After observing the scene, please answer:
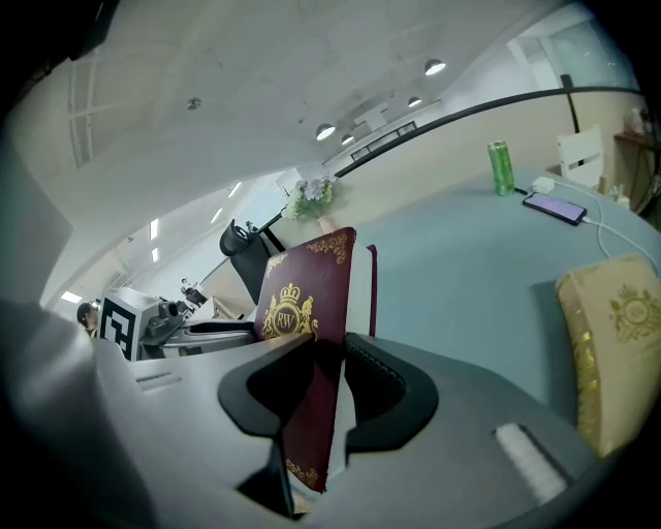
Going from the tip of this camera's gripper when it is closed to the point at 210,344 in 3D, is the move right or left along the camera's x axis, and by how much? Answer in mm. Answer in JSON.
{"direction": "left", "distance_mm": 116}

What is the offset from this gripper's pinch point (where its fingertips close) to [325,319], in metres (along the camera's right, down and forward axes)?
(0.003, -0.008, 0.001)

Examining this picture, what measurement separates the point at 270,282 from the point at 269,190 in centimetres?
578.3

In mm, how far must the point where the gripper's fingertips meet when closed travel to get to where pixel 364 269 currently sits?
56

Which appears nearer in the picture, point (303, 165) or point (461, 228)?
point (461, 228)

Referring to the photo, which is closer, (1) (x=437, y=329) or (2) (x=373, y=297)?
(2) (x=373, y=297)

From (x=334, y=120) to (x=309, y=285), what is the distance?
605.2cm

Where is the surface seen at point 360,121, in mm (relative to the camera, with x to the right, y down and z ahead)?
(1049, -4872, 4479)

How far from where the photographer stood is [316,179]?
59.9 centimetres

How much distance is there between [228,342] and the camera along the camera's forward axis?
0.435 ft

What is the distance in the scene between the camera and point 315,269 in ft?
0.406

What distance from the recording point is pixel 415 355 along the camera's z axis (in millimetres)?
66

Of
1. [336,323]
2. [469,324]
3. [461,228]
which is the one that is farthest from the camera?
[461,228]

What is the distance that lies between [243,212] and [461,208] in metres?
6.365

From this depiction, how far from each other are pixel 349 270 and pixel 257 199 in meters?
6.013

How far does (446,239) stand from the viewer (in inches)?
12.63

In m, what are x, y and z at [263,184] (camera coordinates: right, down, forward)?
(-2.454, -2.643, 5.083)

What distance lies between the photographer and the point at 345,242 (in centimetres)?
12.0

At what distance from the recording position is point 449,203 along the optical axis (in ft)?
1.412

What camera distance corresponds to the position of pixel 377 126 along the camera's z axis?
446.0 centimetres

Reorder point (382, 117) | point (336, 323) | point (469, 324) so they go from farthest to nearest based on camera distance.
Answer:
point (382, 117), point (469, 324), point (336, 323)

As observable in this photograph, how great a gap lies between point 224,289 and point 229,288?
145 mm

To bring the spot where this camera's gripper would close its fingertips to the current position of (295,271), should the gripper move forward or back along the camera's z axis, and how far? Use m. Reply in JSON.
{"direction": "forward", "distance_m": 0.029}

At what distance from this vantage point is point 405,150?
0.497 metres

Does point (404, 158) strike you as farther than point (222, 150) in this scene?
No

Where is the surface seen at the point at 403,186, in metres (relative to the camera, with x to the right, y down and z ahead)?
(0.295, -0.292, 0.576)

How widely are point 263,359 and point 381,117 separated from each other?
21.955ft
